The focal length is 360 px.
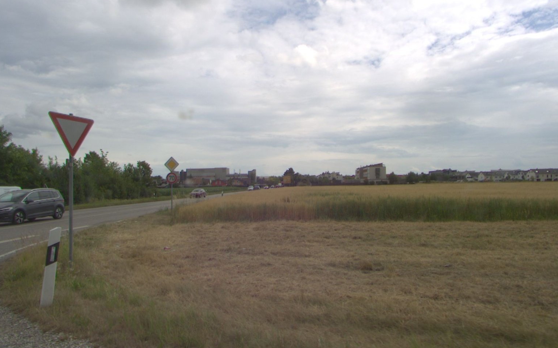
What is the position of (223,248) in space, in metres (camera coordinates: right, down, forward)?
(-1.34, 1.74, 8.52)

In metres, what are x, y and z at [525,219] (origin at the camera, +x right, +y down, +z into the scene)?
(10.43, 1.87, 15.29)

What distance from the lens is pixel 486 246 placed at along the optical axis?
375 inches

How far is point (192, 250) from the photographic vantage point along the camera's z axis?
862 cm

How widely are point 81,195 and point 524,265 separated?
4615cm

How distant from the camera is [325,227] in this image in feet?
43.1

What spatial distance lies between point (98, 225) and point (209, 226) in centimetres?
417

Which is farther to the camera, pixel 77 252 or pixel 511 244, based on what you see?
pixel 511 244

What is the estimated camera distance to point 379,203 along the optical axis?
53.3 ft

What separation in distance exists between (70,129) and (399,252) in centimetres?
748

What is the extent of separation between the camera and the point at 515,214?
51.3 feet

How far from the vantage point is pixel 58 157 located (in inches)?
1786

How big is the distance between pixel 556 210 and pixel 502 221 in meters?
2.88

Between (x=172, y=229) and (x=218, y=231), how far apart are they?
1.75 m

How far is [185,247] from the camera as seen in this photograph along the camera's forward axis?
28.9ft

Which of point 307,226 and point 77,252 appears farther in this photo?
point 307,226

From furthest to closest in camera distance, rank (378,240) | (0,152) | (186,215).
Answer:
(0,152)
(186,215)
(378,240)

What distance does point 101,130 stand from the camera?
6.73 meters

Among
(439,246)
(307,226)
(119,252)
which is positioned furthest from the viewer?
(307,226)

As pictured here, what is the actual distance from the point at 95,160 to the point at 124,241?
4619 centimetres

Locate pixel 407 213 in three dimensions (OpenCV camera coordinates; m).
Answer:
(5.75, 1.72, 16.11)

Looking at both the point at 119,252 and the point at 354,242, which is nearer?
the point at 119,252

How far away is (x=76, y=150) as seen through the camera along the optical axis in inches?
257
